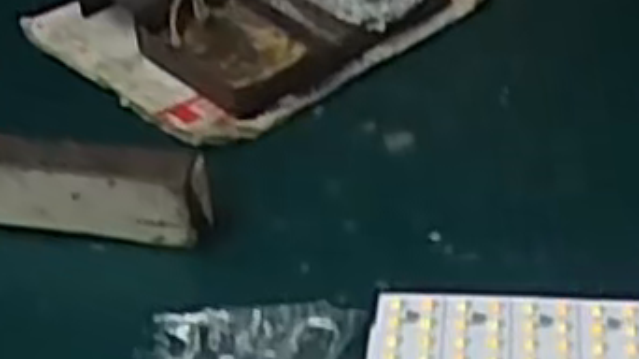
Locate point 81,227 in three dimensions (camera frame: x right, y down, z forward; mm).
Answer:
(-77, 15, 412)

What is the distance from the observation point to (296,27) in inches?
19.27

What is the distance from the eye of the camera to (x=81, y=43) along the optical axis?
19.85 inches

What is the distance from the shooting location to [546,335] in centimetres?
33.8

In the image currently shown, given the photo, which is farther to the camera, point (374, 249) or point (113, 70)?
point (113, 70)

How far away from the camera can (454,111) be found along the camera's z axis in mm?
469

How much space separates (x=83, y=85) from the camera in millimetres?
485

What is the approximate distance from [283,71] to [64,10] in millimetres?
111

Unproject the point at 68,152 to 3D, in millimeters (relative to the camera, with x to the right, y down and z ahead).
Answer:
(-80, -9, 406)

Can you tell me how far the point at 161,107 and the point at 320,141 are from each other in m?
0.062

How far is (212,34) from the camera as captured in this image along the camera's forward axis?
19.20 inches

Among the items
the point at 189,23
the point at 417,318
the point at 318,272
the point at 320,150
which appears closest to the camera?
the point at 417,318

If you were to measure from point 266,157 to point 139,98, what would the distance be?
0.200 ft

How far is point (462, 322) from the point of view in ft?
1.129

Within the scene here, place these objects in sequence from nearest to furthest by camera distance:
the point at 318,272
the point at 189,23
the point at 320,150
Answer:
the point at 318,272 < the point at 320,150 < the point at 189,23

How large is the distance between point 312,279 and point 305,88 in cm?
9.3

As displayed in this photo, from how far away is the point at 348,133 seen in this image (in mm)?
453

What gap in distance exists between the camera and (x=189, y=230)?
0.406 metres

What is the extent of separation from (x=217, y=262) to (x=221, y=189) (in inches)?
1.26

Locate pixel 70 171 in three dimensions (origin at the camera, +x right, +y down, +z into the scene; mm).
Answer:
(-78, -3, 399)

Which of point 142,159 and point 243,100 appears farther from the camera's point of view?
point 243,100

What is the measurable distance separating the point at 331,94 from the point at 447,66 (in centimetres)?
5.1

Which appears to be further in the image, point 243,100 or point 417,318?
point 243,100
